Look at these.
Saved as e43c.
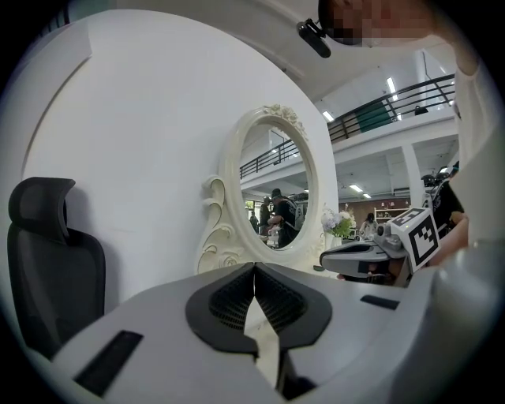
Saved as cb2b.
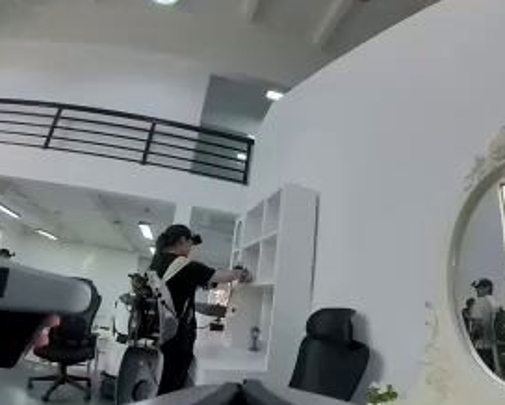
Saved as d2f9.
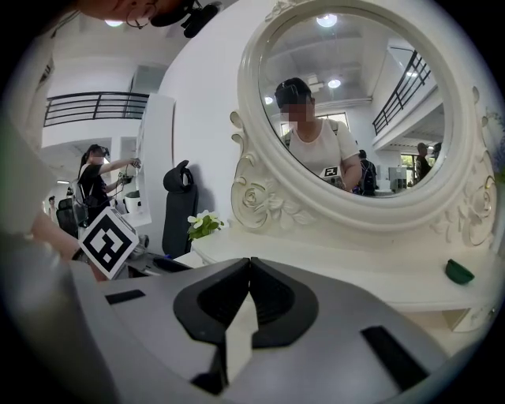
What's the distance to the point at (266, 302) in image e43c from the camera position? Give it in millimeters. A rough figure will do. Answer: 81 millimeters
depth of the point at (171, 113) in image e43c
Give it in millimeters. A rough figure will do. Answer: 283 millimeters
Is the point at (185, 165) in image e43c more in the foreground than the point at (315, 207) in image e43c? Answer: yep
